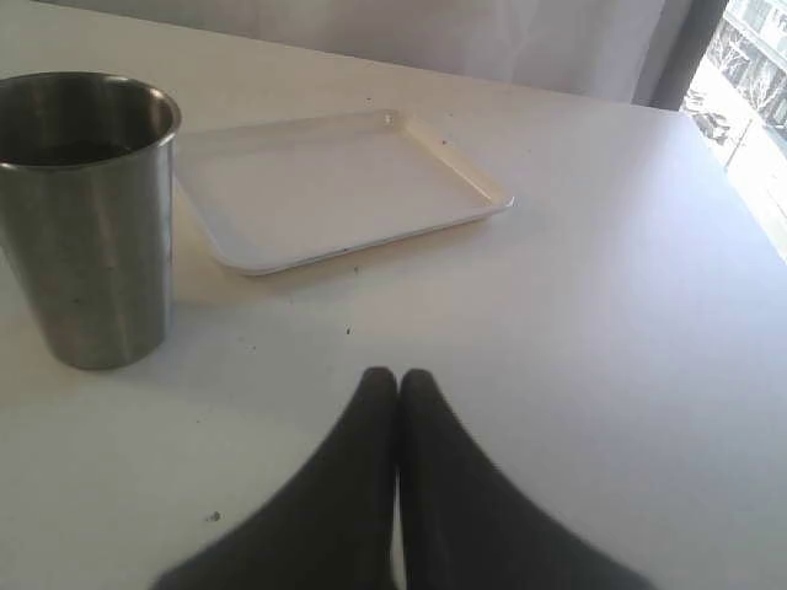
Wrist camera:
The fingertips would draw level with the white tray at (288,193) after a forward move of 349 mm.
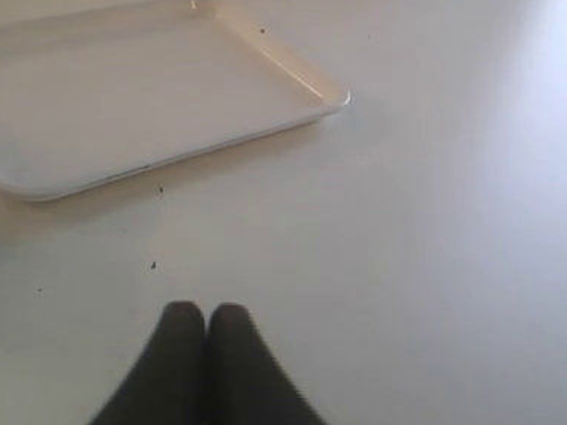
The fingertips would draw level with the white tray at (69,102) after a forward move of 347 mm.
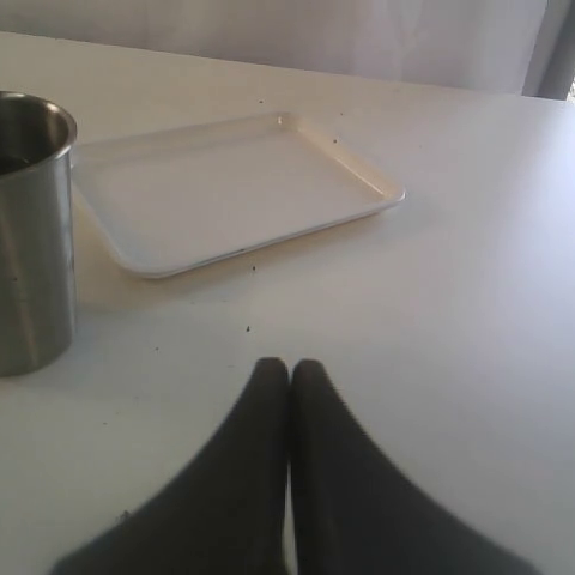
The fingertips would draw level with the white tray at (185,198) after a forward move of 349 mm.
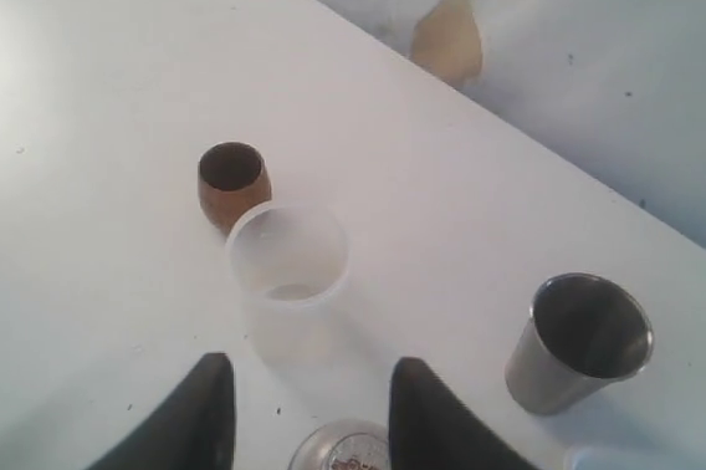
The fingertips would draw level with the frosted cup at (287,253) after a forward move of 430 mm.
